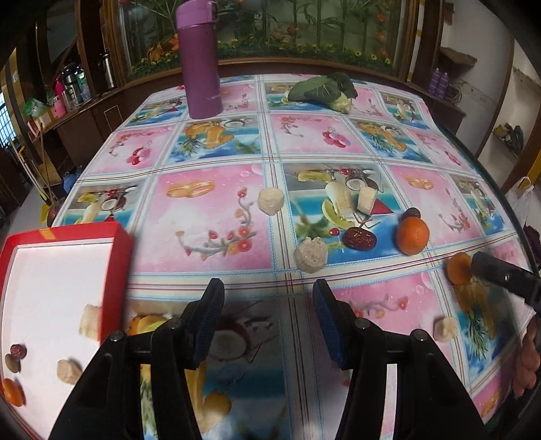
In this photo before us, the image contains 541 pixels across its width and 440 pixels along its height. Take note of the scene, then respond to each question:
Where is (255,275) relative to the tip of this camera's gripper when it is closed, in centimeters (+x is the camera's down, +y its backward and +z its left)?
(-0.1, -2.1, 0.9)

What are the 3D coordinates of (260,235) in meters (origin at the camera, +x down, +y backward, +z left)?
(0.005, -0.173, 0.007)

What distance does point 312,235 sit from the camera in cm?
17.3

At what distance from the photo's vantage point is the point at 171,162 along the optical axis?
0.23 m

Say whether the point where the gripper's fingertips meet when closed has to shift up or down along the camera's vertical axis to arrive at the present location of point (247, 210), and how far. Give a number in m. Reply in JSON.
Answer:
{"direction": "up", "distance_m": 0.052}

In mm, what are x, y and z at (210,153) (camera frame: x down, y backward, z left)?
(-94, -242, 72)

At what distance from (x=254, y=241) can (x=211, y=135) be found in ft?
0.62

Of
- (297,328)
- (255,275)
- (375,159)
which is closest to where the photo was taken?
(297,328)

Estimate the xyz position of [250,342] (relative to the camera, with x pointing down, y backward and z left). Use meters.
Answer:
(0.074, -0.122, 0.012)

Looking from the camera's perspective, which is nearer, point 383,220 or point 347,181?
point 383,220

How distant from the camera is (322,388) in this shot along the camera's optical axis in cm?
10.2

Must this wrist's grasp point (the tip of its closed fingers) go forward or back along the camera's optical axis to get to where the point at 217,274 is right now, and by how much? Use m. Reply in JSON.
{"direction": "forward", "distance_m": 0.021}

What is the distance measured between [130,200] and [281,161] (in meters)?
0.18

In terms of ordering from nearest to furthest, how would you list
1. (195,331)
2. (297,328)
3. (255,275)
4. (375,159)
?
(195,331) < (297,328) < (255,275) < (375,159)

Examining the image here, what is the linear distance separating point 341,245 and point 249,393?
5.21 inches

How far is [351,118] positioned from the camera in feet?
1.06

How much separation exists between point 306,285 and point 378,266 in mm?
65

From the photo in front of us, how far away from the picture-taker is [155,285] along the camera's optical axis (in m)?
0.14

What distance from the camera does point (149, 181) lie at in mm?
215

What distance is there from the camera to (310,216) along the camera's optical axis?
0.607 feet

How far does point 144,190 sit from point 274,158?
15.6cm

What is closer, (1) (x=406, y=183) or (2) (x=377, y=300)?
(2) (x=377, y=300)

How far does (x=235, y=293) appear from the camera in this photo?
0.468 feet

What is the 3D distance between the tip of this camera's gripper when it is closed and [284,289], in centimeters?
2.0

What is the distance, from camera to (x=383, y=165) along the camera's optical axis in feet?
0.78

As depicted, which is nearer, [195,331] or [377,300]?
[195,331]

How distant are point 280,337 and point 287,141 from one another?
0.23 metres
